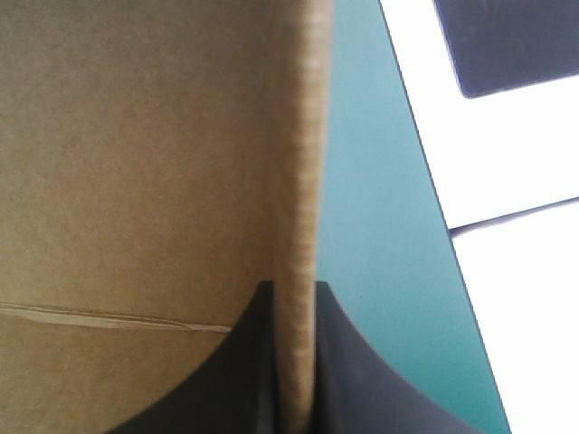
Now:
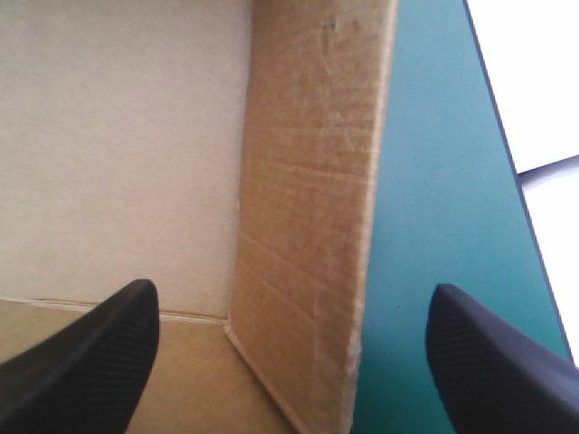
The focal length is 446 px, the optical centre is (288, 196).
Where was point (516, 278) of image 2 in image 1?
[443, 279]
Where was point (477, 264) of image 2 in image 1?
[416, 268]
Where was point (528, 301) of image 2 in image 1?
[452, 296]
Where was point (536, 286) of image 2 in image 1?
[457, 285]
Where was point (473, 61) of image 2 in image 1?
[414, 128]
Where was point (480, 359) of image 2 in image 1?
on the gripper
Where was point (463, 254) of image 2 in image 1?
[407, 260]
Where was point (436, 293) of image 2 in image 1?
on the gripper
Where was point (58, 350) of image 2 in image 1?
on the gripper
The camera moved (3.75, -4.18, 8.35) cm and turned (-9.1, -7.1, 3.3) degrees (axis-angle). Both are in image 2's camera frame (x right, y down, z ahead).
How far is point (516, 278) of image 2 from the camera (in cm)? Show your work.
Match in image 1: (443, 279)
Lens distortion: small
Corrected for the turn = (443, 279) rotated by (9.1, 7.1, -3.3) degrees = (508, 199)
Shift in y = 199 - 278 = -79 px
Pixels from centre = 199 - 196 = 3 px
Depth = (focal length * move down - pixels from centre * move ahead) / shift = (446 * (-4.18) - 3 * 8.35) / (-79) = (-1864.28 - 25.05) / (-79) = -1889.33 / (-79) = 23.9 cm
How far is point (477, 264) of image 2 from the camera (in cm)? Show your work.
Match in image 1: (416, 268)
Lens distortion: small
Corrected for the turn = (416, 268) rotated by (9.1, 7.1, -3.3) degrees = (479, 189)
Shift in y = 189 - 264 = -75 px
Pixels from centre = 189 - 196 = -7 px
Depth = (focal length * move down - pixels from centre * move ahead) / shift = (446 * (-4.18) - (-7) * 8.35) / (-75) = (-1864.28 - (-58.45)) / (-75) = -1805.83 / (-75) = 24.1 cm
